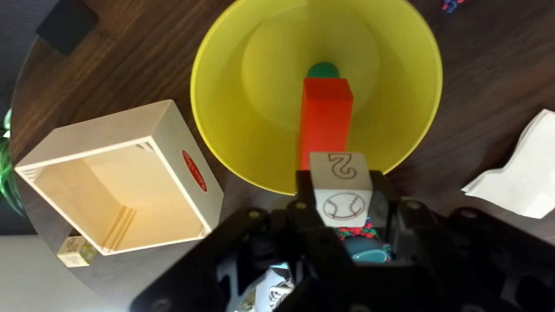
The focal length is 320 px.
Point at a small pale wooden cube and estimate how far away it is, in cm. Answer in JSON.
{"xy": [341, 183], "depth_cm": 15.1}
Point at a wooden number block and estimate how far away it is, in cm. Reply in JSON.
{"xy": [78, 251], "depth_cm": 40.2}
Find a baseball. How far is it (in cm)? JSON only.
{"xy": [344, 205], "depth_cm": 15.3}
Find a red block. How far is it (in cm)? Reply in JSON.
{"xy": [326, 111], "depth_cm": 19.6}
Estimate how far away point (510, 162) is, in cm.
32.6
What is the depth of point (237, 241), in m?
0.103
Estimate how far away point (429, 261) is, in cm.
8.8
